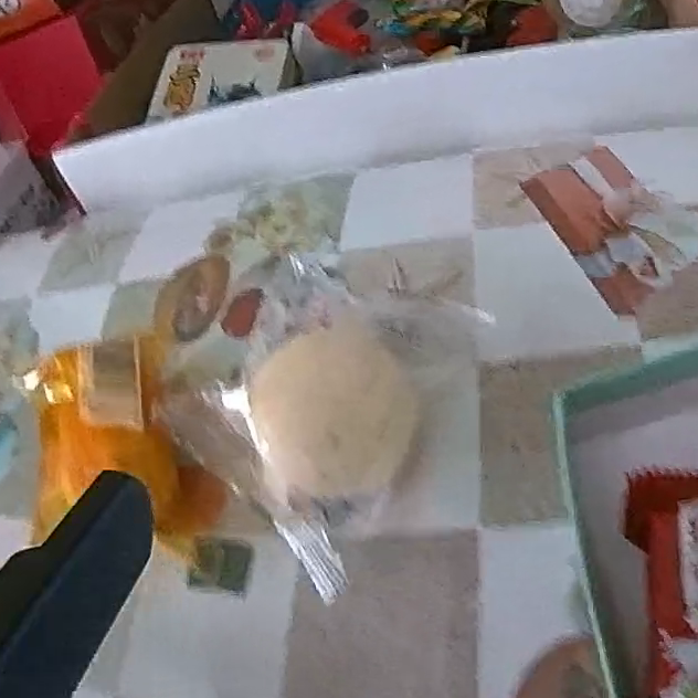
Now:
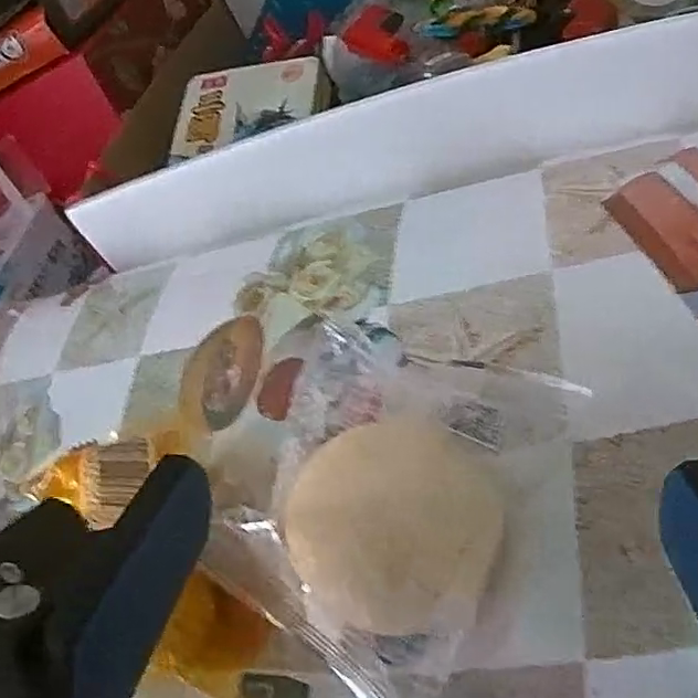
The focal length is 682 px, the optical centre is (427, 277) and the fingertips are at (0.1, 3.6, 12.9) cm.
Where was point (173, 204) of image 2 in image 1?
[148, 158]
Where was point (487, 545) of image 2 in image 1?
[406, 434]
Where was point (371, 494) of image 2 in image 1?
[320, 381]
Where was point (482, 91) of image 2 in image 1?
[430, 84]
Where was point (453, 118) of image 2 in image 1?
[403, 105]
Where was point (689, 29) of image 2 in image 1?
[613, 48]
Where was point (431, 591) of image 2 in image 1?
[360, 467]
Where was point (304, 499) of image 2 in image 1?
[263, 389]
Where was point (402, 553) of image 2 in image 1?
[341, 427]
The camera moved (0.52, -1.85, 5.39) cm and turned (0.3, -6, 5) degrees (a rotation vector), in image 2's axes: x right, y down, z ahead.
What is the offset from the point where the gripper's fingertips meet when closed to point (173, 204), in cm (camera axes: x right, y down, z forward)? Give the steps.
Same point in image 1: (148, 158)
Lens distortion: too large to triangulate
Depth: about 34.7 cm
Right of the camera: about -13.6 cm
Down from the camera: about -3.9 cm
Offset = (right, down, depth) - fingertips = (-13.6, -3.9, 34.7) - (0.1, 3.6, 12.9) = (-13.7, -7.5, 21.8) cm
Between the fingers? no
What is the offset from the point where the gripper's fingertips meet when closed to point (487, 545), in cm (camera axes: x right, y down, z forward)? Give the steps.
Same point in image 1: (406, 434)
Lens distortion: too large to triangulate
Depth: about 16.6 cm
Right of the camera: about 1.6 cm
Down from the camera: about 6.9 cm
Offset = (right, down, depth) - fingertips = (1.6, 6.9, 16.6) - (0.1, 3.6, 12.9) = (1.5, 3.3, 3.7) cm
Between the fingers? no
